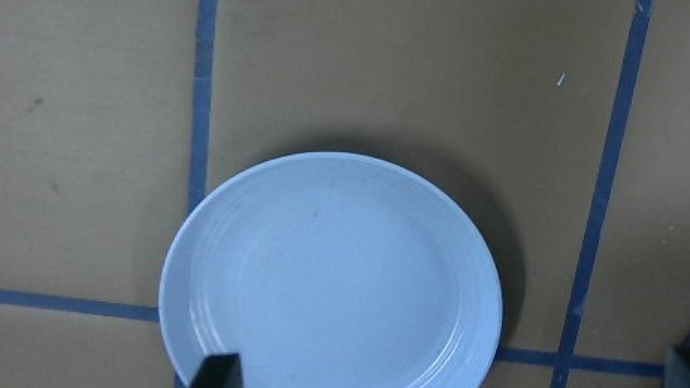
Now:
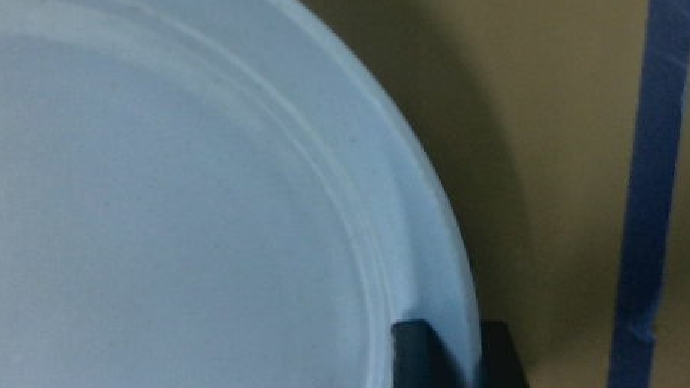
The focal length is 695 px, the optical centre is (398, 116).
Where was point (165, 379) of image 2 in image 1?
[400, 315]
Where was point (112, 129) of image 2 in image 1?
[397, 224]
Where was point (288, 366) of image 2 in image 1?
[445, 314]
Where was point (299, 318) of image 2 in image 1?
[452, 296]
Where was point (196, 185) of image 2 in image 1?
[422, 246]
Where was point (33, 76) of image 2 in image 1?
[373, 205]
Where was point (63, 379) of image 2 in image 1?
[362, 312]
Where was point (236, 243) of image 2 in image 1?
[433, 268]
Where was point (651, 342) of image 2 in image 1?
[580, 316]
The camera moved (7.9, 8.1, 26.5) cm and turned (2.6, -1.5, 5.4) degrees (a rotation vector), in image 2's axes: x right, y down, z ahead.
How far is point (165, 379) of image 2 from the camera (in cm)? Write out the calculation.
In image 1: (400, 315)
Lens distortion: small
Corrected for the turn = (400, 315) rotated by (-2.6, 1.5, -5.4) degrees = (439, 348)
Shift in x = 439 − 165 = 274 px
Pixels from centre = 439 − 398 = 41 px
Depth = (focal length × move right − pixels from centre × move ahead) ÷ shift = (695 × 7.9 − 41 × 26.5) ÷ 274 = (5490.5 − 1086.5) ÷ 274 = 4404 ÷ 274 = 16.1 cm
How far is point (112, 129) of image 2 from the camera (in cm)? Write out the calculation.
In image 1: (397, 224)
Lens distortion: small
Corrected for the turn = (397, 224) rotated by (-2.6, 1.5, -5.4) degrees = (427, 255)
Shift in x = 427 − 112 = 315 px
Pixels from centre = 427 − 398 = 29 px
Depth = (focal length × move right − pixels from centre × move ahead) ÷ shift = (695 × 7.9 − 29 × 26.5) ÷ 315 = (5490.5 − 768.5) ÷ 315 = 4722 ÷ 315 = 15.0 cm
